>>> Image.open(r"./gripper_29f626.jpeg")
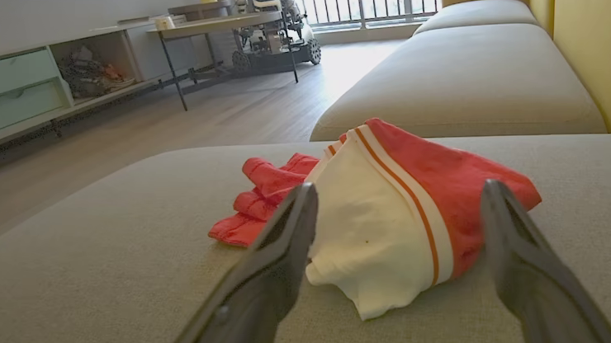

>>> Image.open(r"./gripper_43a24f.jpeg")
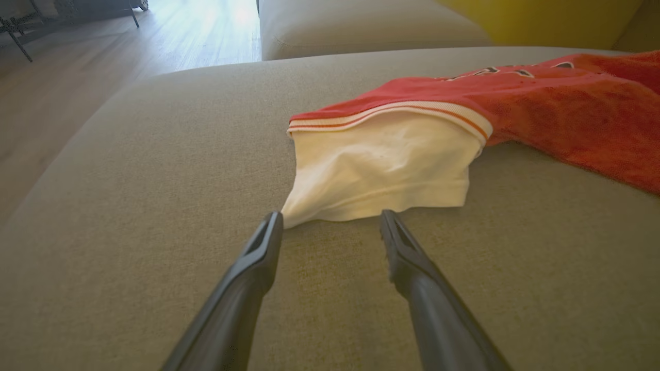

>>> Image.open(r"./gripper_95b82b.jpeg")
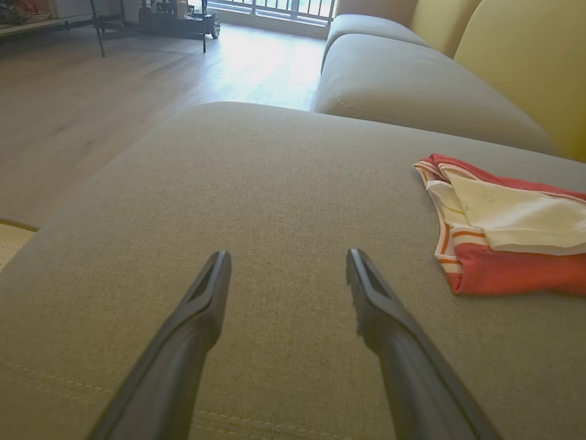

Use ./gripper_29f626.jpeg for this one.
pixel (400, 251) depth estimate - 26.5 cm
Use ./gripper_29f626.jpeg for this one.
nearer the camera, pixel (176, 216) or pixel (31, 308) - pixel (31, 308)
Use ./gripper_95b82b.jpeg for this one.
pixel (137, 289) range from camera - 20.3 cm
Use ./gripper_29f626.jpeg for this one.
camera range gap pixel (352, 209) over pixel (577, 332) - 22.3 cm
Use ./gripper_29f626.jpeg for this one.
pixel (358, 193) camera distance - 28.8 cm
